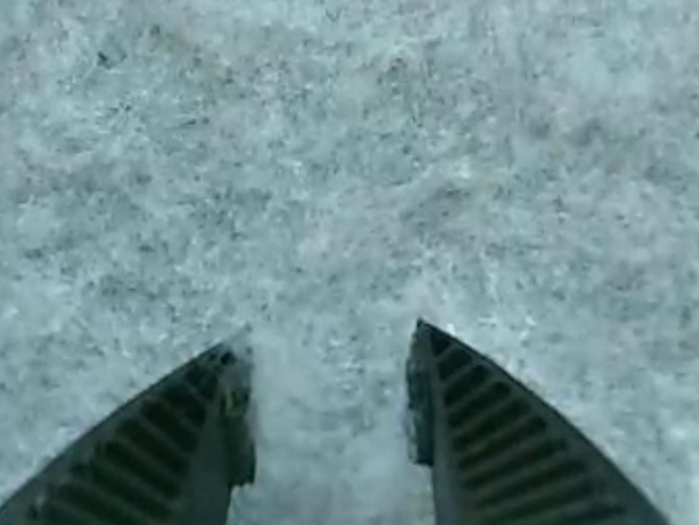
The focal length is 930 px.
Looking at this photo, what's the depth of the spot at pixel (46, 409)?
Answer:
5.1 in
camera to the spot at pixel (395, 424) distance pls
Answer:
5.1 in
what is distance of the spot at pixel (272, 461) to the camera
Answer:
5.1 in
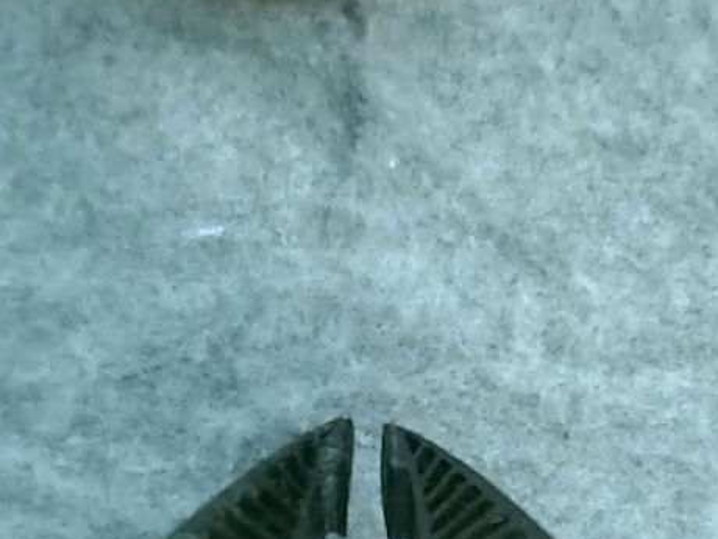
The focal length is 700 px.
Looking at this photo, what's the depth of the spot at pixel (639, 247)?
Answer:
5.4 in
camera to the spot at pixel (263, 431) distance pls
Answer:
5.1 in
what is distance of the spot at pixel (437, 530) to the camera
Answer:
3.8 in
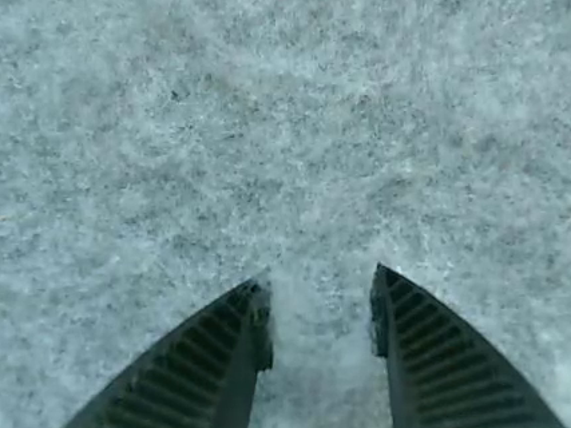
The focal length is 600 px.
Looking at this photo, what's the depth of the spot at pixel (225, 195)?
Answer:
5.2 in
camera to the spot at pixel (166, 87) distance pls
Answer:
5.3 in
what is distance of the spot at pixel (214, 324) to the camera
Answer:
4.3 in
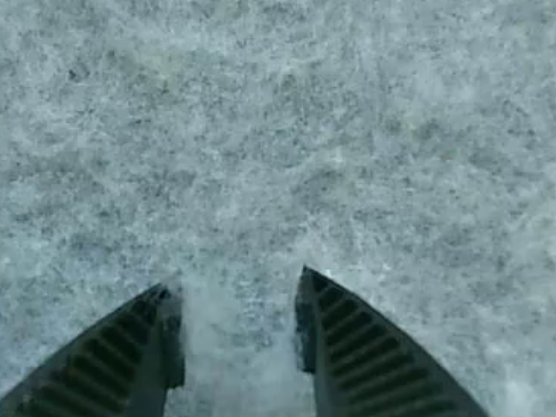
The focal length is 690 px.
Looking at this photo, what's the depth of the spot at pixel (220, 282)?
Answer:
5.1 in
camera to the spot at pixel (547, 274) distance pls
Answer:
5.1 in
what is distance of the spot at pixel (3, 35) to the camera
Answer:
5.2 in
